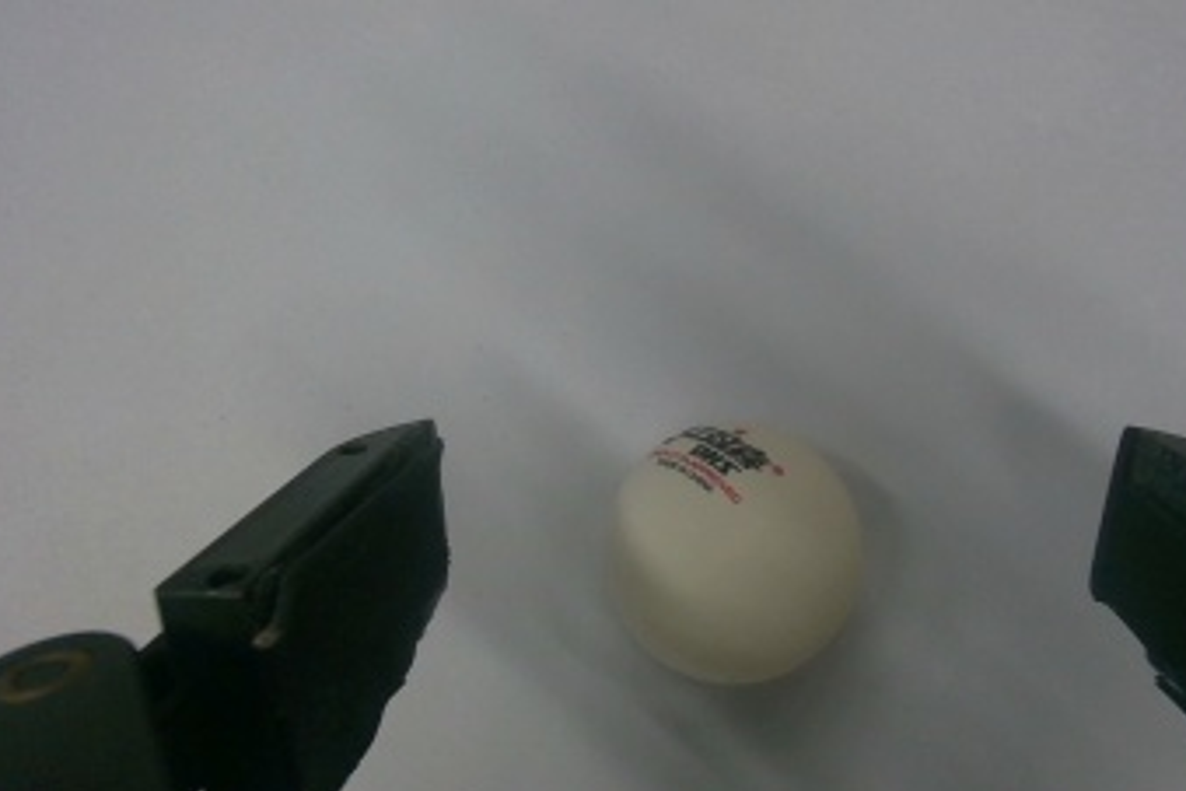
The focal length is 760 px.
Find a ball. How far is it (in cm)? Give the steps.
Position in the image: (736, 554)
Endpoints: (739, 425), (739, 684)
Size in pixels = 684 - 425 = 259 px
Actual size ≈ 3.8 cm
Depth = focal length × actual size / size in pixels = 760 × 3.8 / 259 = 11.2 cm
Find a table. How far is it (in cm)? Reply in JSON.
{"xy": [687, 194], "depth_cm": 16.1}
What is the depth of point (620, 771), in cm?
13.3
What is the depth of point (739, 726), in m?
0.135
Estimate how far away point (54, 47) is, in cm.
16.7
